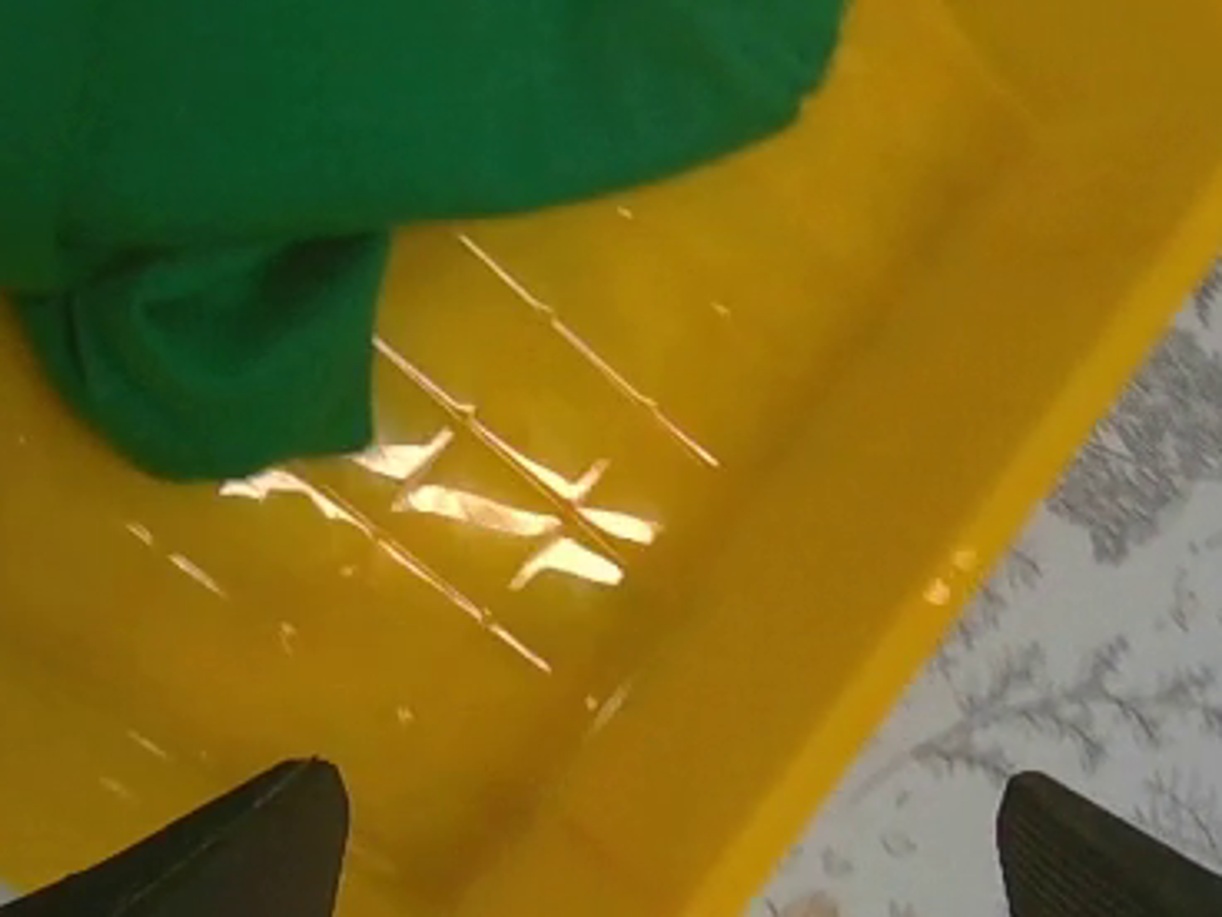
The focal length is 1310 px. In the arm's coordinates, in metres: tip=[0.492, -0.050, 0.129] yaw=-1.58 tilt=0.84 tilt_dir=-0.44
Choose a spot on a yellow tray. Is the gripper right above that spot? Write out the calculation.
Yellow tray: pixel (722, 423)
Spot straight below the gripper: (420, 663)
Offset right in the image ≈ 0.063 m
Offset up in the image ≈ 0.047 m
Image right, in the arm's axes = (cos(yaw), sin(yaw)) = (cos(-1.58), sin(-1.58)) = (-0.009, -1.000)
Image up, in the arm's axes = (-sin(yaw), cos(yaw)) = (1.000, -0.009)
Move = offset right × image right + offset up × image up = 0.063 × (-0.009, -1.000) + 0.047 × (1.000, -0.009) = (0.046, -0.063) m
New position = tip + move = (0.492, -0.050) + (0.046, -0.063) = (0.538, -0.113) m
Distance to move = √(0.046² + (-0.063)²) = 0.078 m
Lined up (within 0.02 m)? 0.078 ≥ 0.02, so no
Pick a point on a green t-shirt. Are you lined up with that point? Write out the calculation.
Green t-shirt: pixel (134, 81)
Spot straight below the gripper: (420, 663)
Offset right in the image ≈ -0.049 m
Offset up in the image ≈ 0.089 m
Image right, in the arm's axes = (cos(yaw), sin(yaw)) = (cos(-1.58), sin(-1.58)) = (-0.009, -1.000)
Image up, in the arm's axes = (-sin(yaw), cos(yaw)) = (1.000, -0.009)
Move = offset right × image right + offset up × image up = -0.049 × (-0.009, -1.000) + 0.089 × (1.000, -0.009) = (0.089, 0.048) m
New position = tip + move = (0.492, -0.050) + (0.089, 0.048) = (0.581, -0.002) m
Distance to move = √(0.089² + 0.048²) = 0.101 m
Lined up (within 0.02 m)? 0.101 ≥ 0.02, so no
